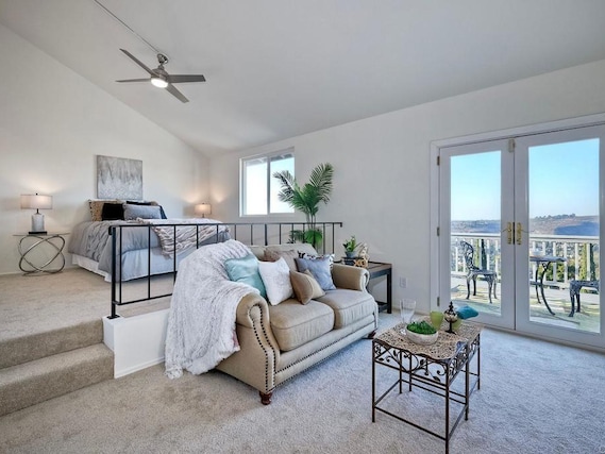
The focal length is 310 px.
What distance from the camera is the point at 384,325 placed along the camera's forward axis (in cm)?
337

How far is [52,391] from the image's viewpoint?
199 centimetres

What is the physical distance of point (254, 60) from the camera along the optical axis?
3.59m

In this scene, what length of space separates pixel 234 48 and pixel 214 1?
1.82ft

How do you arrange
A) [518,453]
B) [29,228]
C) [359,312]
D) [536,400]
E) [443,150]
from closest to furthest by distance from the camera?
[518,453], [536,400], [359,312], [443,150], [29,228]

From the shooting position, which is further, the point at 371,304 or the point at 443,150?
the point at 443,150

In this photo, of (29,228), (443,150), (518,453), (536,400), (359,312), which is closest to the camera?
(518,453)

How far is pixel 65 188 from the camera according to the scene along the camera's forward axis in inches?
193

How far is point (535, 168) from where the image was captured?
3020 millimetres

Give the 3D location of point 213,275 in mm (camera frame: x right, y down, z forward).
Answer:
(-680, 371, 2313)

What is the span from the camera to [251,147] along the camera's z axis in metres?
5.74

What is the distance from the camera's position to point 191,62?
3.88 m

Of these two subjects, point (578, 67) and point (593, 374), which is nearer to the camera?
point (593, 374)

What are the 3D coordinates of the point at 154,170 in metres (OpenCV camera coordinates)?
(-2.90, -1.11, 5.95)

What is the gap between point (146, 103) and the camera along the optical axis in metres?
5.28

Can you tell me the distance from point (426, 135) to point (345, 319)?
2.42 meters

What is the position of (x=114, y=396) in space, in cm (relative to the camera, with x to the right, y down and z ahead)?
(-126, 113, 202)

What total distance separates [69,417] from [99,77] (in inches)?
199

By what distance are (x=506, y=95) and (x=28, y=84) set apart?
6327mm

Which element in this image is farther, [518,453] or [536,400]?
[536,400]

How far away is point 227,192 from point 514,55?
199 inches

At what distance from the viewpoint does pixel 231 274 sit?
2338mm

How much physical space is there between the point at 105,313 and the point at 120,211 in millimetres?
2990
